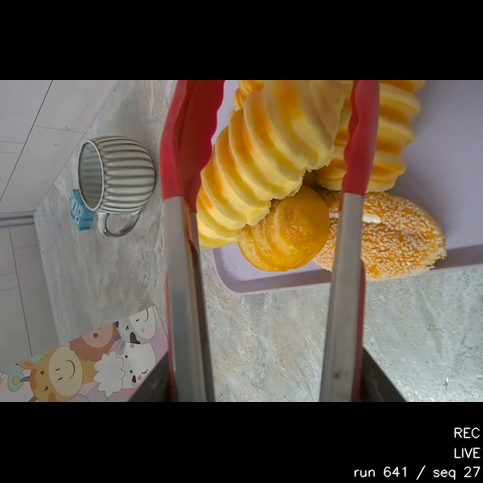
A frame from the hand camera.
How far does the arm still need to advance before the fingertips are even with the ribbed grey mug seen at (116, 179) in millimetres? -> 270
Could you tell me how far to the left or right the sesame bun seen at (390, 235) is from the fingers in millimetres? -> right: 83
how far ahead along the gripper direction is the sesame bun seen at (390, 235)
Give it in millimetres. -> 90
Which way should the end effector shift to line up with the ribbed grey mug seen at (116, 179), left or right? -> left
